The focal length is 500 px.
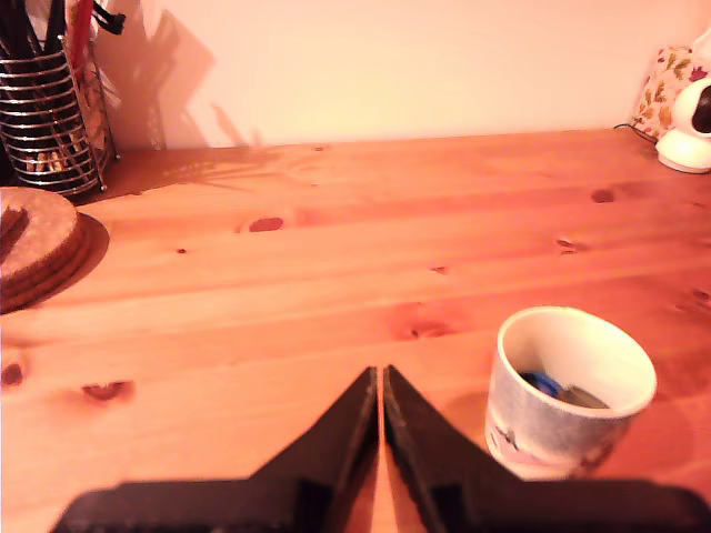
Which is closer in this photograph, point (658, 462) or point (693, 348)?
point (658, 462)

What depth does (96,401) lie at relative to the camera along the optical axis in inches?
13.64

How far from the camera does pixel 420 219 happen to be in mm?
566

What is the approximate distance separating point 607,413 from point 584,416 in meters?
0.01

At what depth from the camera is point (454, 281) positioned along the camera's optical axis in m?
0.47

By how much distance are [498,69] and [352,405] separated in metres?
0.73

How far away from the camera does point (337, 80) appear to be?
689mm

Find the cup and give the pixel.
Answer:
[572, 390]

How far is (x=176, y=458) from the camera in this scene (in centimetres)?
31.3

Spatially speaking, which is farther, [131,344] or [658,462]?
[131,344]

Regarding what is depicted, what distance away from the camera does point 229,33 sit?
0.62 metres

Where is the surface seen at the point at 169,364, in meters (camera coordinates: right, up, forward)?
(-0.141, -0.070, 0.376)

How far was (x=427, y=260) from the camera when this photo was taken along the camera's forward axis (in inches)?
19.70

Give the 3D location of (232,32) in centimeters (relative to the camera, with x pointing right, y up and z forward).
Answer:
(-15.6, 29.6, 62.5)

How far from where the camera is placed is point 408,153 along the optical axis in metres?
0.72

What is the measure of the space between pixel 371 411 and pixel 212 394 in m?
0.28

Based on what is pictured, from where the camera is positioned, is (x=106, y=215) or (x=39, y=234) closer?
(x=39, y=234)

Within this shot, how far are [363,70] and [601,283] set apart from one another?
420mm
